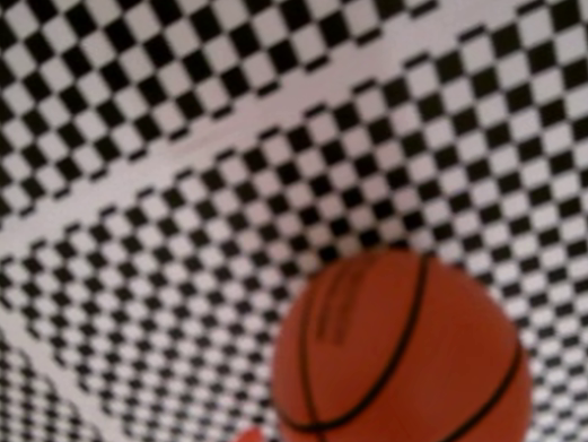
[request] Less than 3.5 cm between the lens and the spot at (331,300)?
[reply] no
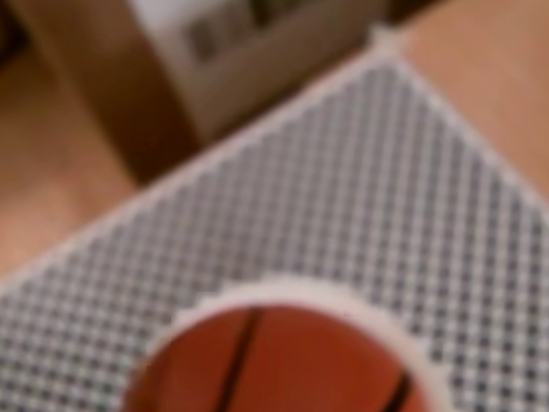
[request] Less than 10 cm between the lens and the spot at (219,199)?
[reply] no
